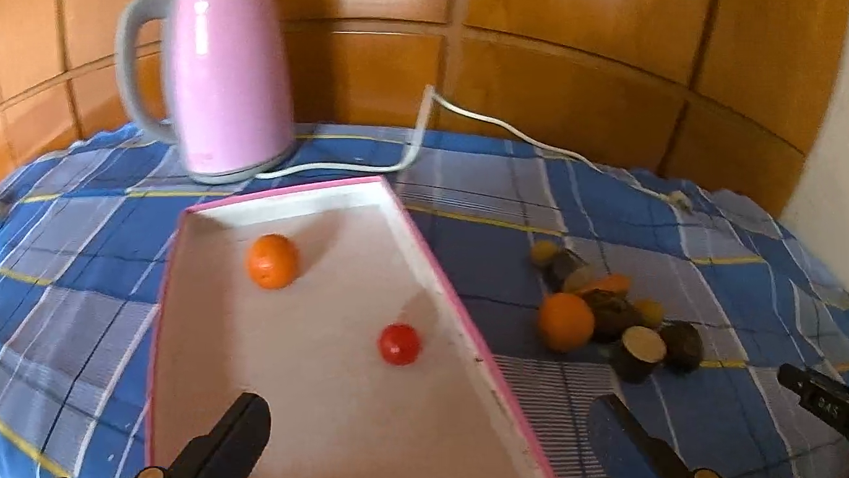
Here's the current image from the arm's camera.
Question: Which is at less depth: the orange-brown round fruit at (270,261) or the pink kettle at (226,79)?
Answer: The orange-brown round fruit

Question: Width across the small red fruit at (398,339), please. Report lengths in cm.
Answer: 2.4 centimeters

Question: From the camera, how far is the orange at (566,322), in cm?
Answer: 23.3 centimeters

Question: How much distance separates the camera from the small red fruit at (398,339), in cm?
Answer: 21.3 centimeters

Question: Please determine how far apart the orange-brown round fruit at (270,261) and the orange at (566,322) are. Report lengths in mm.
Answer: 197 millimeters

